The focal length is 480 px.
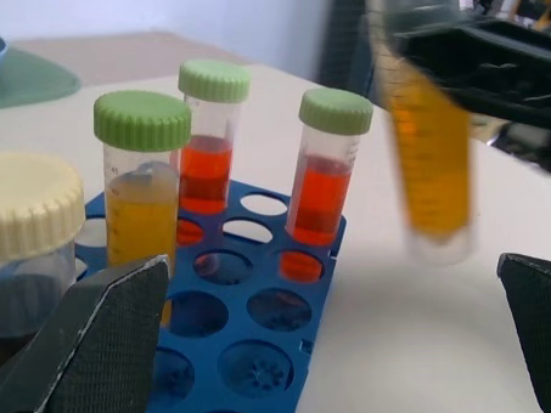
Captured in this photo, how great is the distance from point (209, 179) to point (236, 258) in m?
0.04

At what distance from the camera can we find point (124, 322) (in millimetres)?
78

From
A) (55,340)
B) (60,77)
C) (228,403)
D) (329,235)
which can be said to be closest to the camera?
(55,340)

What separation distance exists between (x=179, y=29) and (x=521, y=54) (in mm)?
791

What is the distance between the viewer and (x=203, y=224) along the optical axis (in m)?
0.25

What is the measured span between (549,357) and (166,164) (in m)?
0.13

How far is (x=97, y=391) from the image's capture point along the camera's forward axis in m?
0.07

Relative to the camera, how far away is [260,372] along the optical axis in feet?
0.58

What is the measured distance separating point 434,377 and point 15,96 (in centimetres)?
43.3

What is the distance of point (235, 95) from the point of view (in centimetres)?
23.0

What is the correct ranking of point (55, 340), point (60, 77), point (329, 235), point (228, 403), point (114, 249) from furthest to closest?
point (60, 77) > point (329, 235) > point (114, 249) > point (228, 403) > point (55, 340)

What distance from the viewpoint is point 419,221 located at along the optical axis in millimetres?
183

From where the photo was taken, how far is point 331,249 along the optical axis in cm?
24.9

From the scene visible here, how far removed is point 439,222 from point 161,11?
0.75 meters

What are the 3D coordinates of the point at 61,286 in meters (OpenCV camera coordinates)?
(-0.055, 0.021, 0.124)

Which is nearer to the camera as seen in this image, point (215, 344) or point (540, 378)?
point (540, 378)

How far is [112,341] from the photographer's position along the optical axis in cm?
7.3

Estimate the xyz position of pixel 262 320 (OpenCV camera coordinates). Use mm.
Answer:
(-6, 48, 200)

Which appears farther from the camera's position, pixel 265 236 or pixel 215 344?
pixel 265 236

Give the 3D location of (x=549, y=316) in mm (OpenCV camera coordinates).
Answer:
(48, 19, 80)

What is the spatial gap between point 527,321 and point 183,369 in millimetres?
120

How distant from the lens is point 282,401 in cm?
15.9
